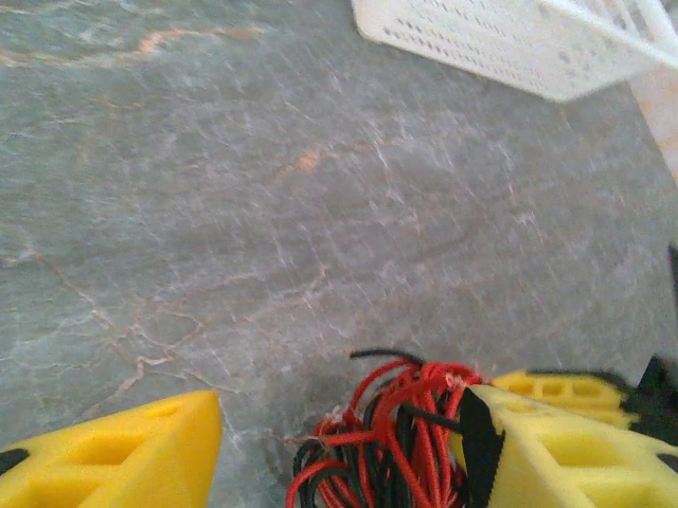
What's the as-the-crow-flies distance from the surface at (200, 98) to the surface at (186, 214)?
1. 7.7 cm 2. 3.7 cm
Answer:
1
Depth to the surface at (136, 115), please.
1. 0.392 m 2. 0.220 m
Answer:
2
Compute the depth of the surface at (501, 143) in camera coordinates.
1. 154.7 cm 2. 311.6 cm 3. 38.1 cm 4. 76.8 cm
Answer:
3
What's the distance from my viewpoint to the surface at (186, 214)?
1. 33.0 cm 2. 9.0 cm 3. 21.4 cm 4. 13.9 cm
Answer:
3
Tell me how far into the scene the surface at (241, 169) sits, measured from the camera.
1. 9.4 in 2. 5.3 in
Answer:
1
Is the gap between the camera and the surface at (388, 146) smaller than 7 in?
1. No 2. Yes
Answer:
1
